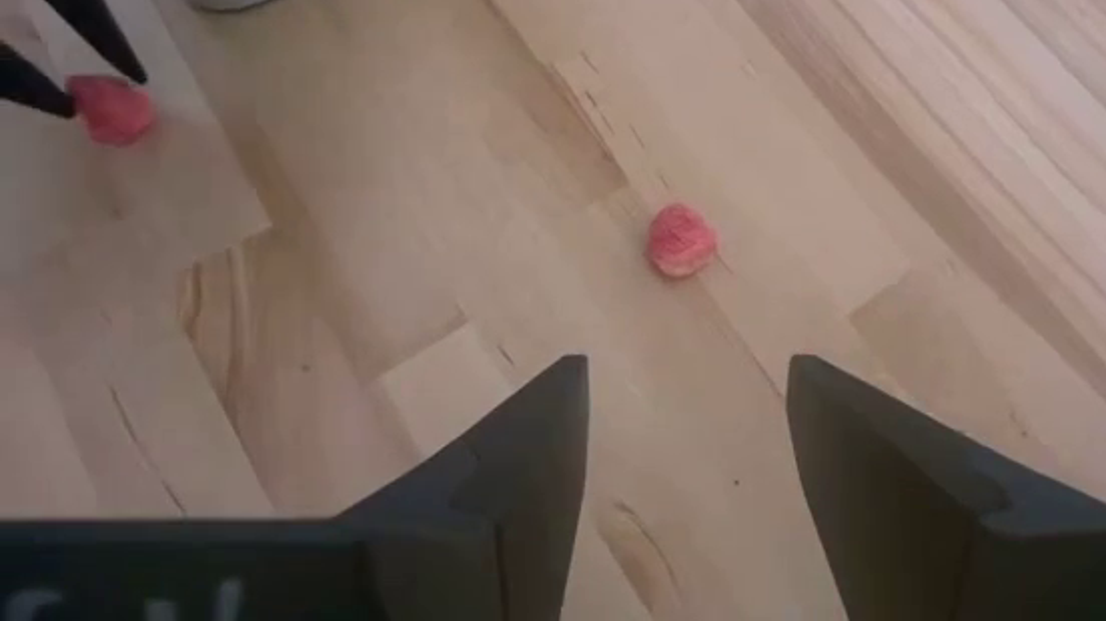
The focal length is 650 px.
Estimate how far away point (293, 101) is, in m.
0.290
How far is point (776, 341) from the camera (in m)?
0.279
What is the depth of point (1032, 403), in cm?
28.5
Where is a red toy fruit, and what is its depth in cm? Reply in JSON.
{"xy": [684, 237], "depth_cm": 27.1}
